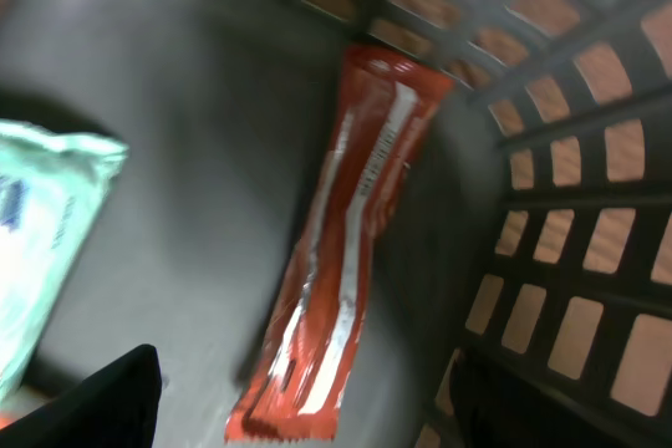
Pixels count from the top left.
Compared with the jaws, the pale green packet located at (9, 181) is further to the left in the image.
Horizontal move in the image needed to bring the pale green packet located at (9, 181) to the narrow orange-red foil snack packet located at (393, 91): right.
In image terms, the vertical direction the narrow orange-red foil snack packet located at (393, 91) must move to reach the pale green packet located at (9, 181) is down.
